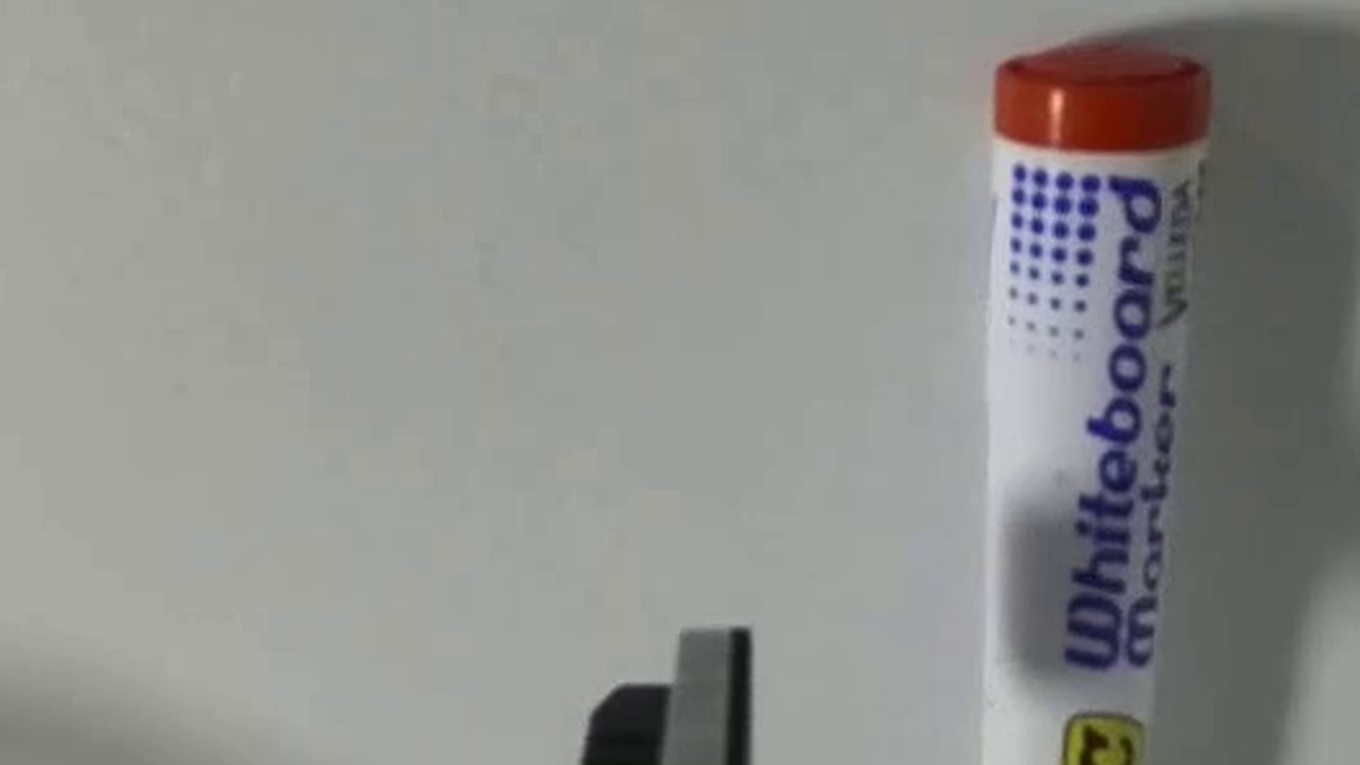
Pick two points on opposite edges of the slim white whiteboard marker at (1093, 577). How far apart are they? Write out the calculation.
True size ≈ 1.9 cm
Endpoints: (988, 573), (1165, 580)
Size in the image = √((1165 − 988)² + (580 − 573)²) = 177 px
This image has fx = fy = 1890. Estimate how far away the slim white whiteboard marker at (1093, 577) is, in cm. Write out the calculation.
Distance from the camera = focal length × true size / size in the image = 1890 × 1.9 / 177 = 20.3 cm
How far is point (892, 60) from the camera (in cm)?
18.9
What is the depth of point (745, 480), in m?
0.209
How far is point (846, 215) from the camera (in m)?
0.196
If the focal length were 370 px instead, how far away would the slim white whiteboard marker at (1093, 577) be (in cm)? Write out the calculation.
Distance from the camera = focal length × true size / size in the image = 370 × 1.9 / 177 = 4.0 cm
